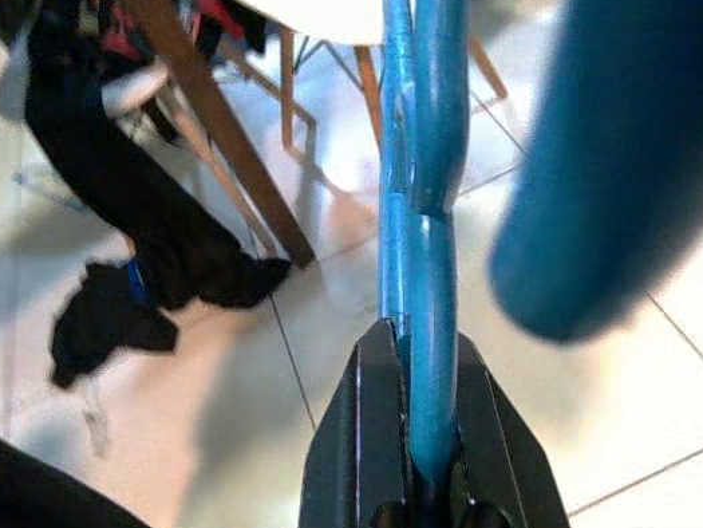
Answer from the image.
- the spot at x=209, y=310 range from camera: 1142 mm
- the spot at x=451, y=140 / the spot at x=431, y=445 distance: 38 mm
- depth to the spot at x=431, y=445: 69 mm
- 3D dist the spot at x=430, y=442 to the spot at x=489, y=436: 9 mm
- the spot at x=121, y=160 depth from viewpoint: 908 mm
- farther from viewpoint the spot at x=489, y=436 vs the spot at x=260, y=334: the spot at x=260, y=334
